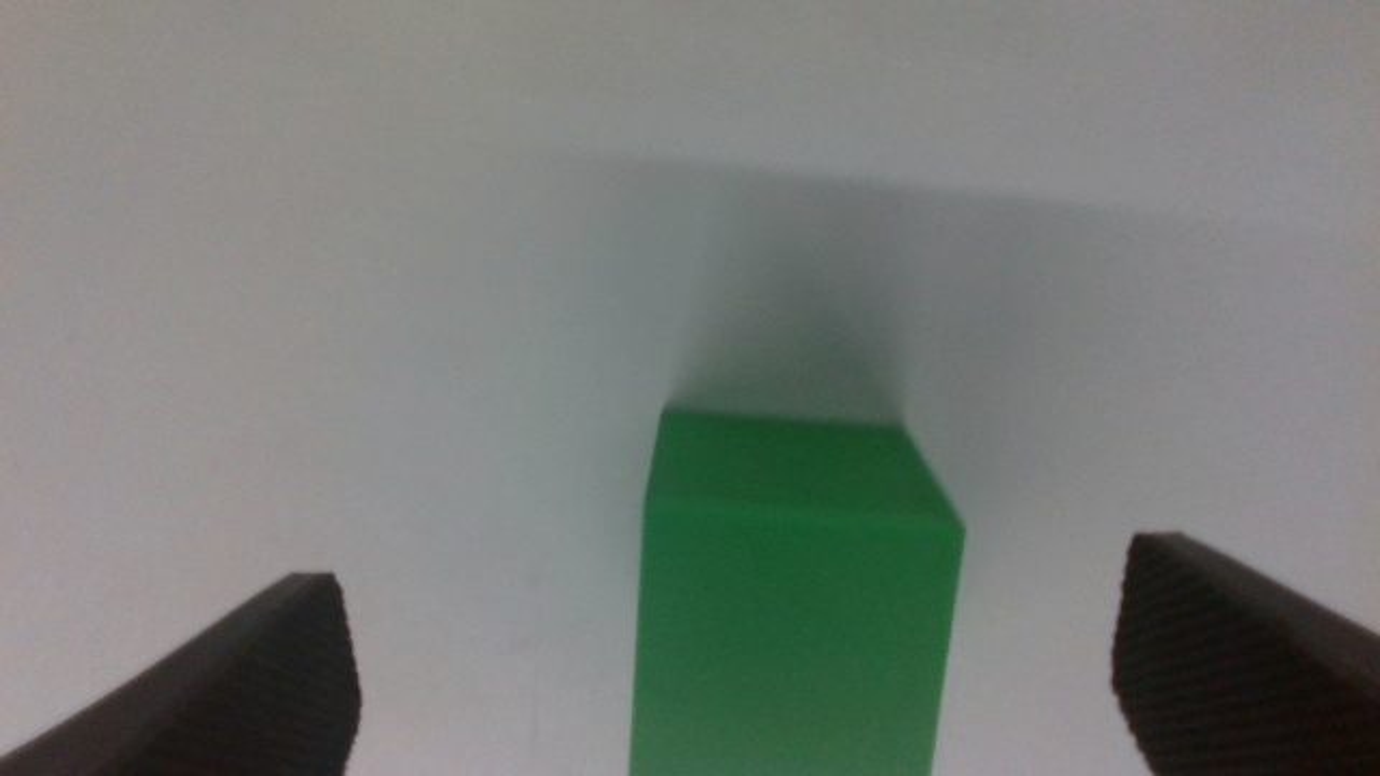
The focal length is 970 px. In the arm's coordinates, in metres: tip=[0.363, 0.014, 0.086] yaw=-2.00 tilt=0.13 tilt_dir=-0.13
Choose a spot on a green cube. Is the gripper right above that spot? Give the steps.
Green cube: pixel (803, 529)
Where the gripper would land: (730, 528)
Offset right in the image: about 0.011 m
Offset up in the image: about 0.000 m
Image right, in the arm's axes = (cos(yaw), sin(yaw)) = (cos(-2.00), sin(-2.00)) = (-0.416, -0.909)
Image up, in the arm's axes = (-sin(yaw), cos(yaw)) = (0.909, -0.416)
Move = offset right * image right + offset up * image up = 0.011 * (-0.416, -0.909) + 0.000 * (0.909, -0.416) = (-0.005, -0.010) m
Target = tip + move = (0.363, 0.014) + (-0.005, -0.010) = (0.358, 0.004) m
Length of the move = sqrt((-0.005)^2 + (-0.010)^2) = 0.011 m
Lined up (within 0.02 m)? 0.011 < 0.02, so yes
